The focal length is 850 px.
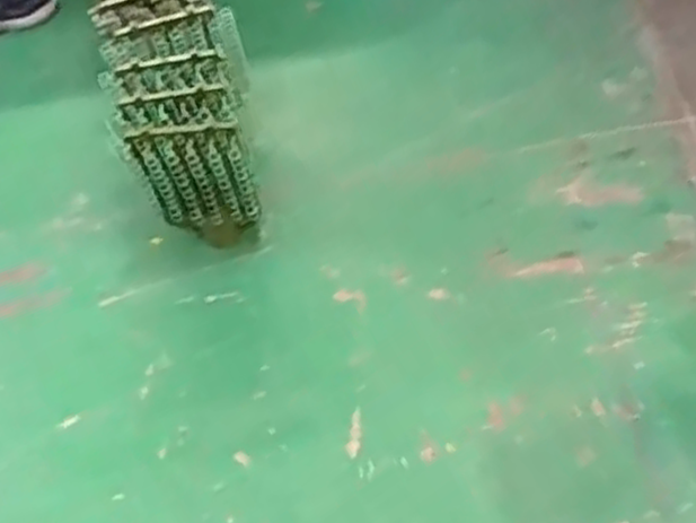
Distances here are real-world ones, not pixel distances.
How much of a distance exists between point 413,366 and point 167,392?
18.39 inches

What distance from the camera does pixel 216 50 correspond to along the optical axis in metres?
1.80

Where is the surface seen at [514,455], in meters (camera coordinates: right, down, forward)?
(0.299, 0.347, 1.504)

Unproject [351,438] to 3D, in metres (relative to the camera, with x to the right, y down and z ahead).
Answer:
(0.007, 0.327, 1.570)

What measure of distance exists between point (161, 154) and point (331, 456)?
2.168 ft

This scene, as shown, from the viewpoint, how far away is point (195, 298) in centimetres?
174.1

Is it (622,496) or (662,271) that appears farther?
(662,271)

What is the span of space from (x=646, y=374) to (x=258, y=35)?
154.8cm

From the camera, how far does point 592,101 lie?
1.91 m

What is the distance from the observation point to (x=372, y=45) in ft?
7.99

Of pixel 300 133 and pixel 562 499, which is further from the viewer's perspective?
pixel 300 133

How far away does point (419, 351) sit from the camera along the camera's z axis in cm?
162.7

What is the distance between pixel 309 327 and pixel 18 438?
599 millimetres

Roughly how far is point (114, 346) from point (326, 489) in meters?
0.53

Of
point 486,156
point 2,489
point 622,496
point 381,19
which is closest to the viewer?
point 622,496

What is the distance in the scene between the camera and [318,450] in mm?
1580

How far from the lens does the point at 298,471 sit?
156.3 centimetres

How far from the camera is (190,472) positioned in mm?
1562

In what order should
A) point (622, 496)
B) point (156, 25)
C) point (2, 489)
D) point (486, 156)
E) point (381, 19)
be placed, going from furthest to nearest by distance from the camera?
1. point (381, 19)
2. point (486, 156)
3. point (156, 25)
4. point (2, 489)
5. point (622, 496)

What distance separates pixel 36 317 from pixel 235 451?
1.998ft

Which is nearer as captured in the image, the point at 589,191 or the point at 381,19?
the point at 589,191

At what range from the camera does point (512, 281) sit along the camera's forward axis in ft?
5.87

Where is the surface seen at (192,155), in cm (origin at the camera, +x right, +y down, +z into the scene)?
(-29.9, -20.4, 166.1)
